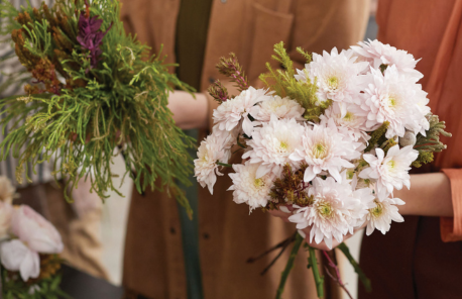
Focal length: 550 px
Side to side, the width of the white chrysanthemum at x=325, y=151 is about 7.9 cm.
Measured across, the flower cluster at x=326, y=143 comes to 27.4 cm.
Measured point to point, the white chrysanthemum at x=325, y=151 and the flower cluster at x=326, y=143 are 0.8 cm apart.
